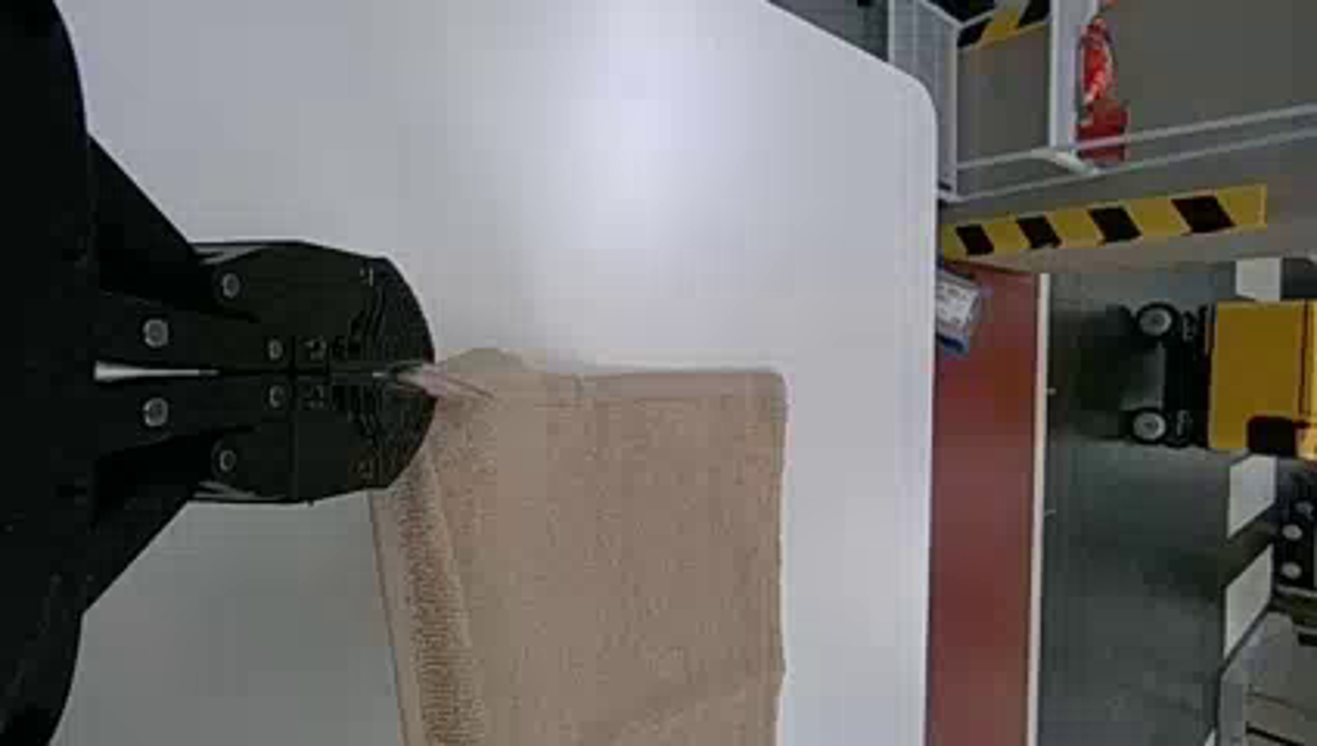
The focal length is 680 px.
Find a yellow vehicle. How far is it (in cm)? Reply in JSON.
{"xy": [1240, 346], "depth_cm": 313.4}
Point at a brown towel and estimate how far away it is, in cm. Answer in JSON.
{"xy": [641, 520], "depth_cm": 37.8}
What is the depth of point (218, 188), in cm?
26.5
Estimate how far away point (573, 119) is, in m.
0.36
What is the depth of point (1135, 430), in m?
3.40
